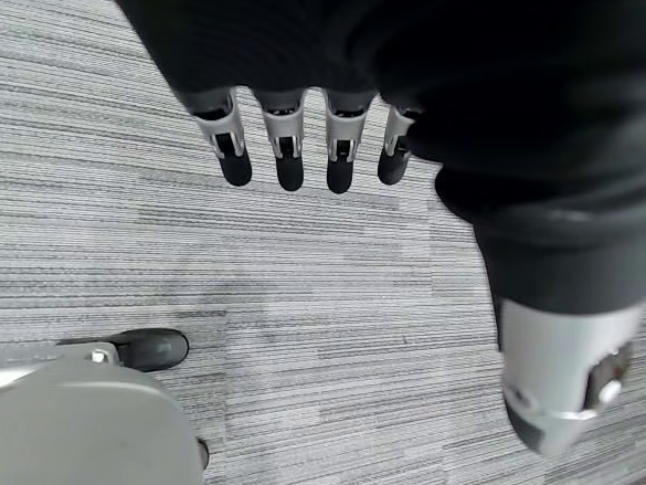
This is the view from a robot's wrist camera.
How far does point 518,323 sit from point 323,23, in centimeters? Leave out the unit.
7.0
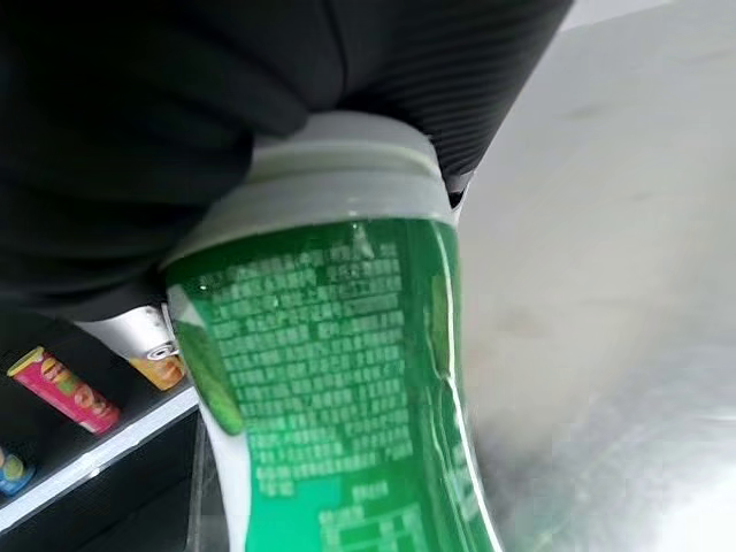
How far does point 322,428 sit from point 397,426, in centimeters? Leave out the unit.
1.4
